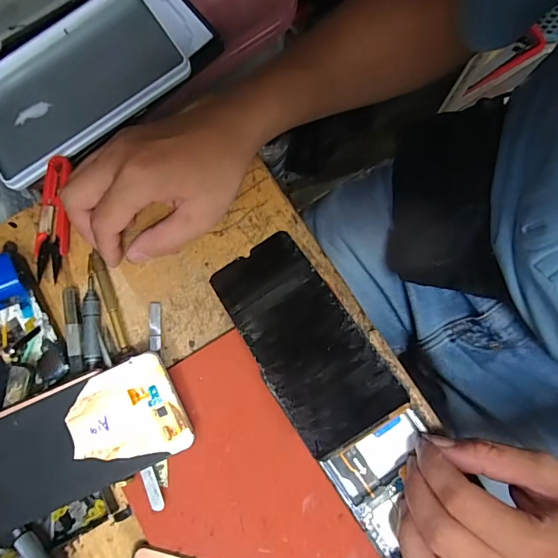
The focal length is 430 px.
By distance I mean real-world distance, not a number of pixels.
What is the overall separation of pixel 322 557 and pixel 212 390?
0.433ft

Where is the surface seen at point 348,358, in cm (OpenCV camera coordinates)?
(4.3, 5.1, 27.6)

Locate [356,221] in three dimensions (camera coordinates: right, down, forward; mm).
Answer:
(84, -63, 481)

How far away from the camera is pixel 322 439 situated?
0.856ft

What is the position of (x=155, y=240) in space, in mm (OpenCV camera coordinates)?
(-88, -27, 296)

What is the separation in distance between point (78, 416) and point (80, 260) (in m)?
0.117

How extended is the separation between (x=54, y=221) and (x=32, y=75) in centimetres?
13.2

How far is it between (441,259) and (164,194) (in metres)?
0.271

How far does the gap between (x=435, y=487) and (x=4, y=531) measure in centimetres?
27.9

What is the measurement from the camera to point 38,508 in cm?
27.4

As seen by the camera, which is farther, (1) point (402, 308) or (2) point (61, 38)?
(1) point (402, 308)

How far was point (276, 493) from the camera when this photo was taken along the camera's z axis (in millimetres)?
290

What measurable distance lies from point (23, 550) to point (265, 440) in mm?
173

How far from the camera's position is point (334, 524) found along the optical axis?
0.287 metres

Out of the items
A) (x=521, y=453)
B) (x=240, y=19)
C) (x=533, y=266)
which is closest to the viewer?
(x=521, y=453)

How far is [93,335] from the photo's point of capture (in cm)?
30.2

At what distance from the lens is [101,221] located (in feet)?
0.899

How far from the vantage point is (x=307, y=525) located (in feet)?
0.944

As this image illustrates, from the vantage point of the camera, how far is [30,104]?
1.134 feet

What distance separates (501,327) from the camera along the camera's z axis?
0.426 metres

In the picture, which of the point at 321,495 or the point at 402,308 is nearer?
the point at 321,495

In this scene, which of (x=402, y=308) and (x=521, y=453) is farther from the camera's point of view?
(x=402, y=308)

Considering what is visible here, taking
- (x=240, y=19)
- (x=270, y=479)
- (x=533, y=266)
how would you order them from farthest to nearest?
(x=240, y=19) → (x=533, y=266) → (x=270, y=479)
